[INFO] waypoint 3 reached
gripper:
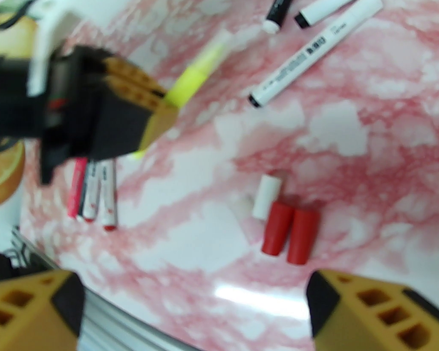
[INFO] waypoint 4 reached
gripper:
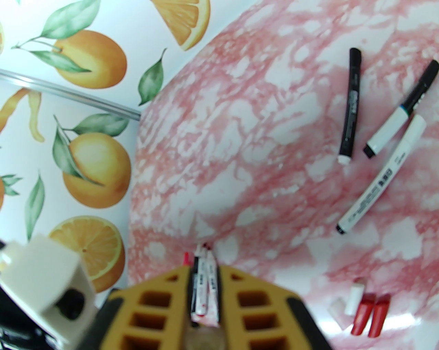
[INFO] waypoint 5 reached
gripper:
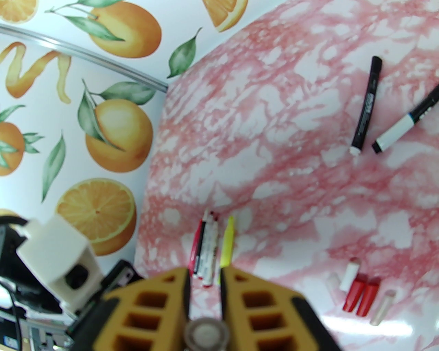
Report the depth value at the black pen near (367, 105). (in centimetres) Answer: 21.5 centimeters
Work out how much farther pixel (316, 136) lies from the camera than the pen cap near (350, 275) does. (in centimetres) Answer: 10.6 centimeters
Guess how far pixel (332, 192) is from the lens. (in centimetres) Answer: 24.8 centimeters
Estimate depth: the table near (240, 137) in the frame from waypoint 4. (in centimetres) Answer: 35.5 centimeters
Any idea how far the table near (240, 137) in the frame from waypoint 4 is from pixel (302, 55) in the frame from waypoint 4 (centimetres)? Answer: 16.2 centimeters
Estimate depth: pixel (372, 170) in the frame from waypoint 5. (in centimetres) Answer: 20.8 centimeters
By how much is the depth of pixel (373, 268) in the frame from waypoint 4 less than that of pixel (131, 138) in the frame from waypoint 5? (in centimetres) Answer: 66.1 centimeters
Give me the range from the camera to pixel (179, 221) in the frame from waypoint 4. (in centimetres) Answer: 44.2 centimeters
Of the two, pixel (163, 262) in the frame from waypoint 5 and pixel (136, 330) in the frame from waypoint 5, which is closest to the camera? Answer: pixel (136, 330) in the frame from waypoint 5
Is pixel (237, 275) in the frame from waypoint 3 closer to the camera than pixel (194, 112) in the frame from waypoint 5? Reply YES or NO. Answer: YES
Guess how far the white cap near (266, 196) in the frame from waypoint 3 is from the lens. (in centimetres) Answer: 20.3 centimeters
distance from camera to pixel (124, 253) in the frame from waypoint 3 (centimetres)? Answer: 30.5 centimeters
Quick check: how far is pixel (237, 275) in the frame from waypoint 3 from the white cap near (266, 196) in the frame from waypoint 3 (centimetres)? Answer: 7.1 centimeters
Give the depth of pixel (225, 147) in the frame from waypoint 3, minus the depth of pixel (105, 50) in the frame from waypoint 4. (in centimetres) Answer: -31.9 centimeters
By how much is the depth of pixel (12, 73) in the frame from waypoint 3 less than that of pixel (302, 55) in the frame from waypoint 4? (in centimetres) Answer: 15.4 centimeters
